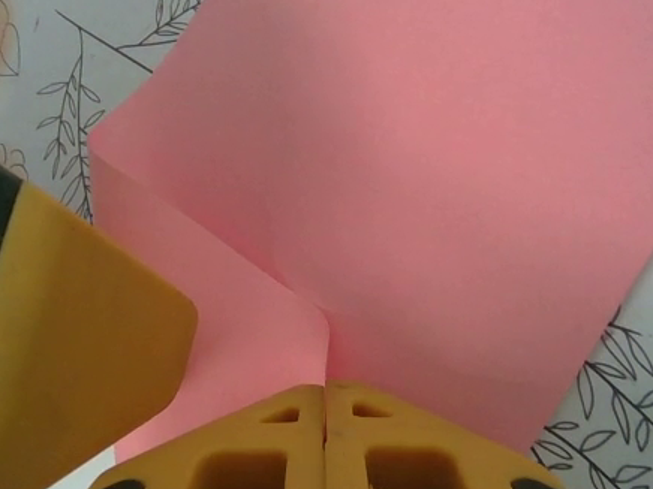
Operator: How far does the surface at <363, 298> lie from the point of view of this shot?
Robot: 10.0 cm
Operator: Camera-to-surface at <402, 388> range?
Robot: 9.6 cm
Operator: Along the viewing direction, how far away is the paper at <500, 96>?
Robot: 9.7 cm
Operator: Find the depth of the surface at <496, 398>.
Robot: 9.1 cm
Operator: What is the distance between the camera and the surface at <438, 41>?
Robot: 10.2 cm
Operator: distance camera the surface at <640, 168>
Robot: 8.8 cm
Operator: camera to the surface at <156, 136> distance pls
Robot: 12.1 cm
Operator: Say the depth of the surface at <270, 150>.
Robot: 11.1 cm
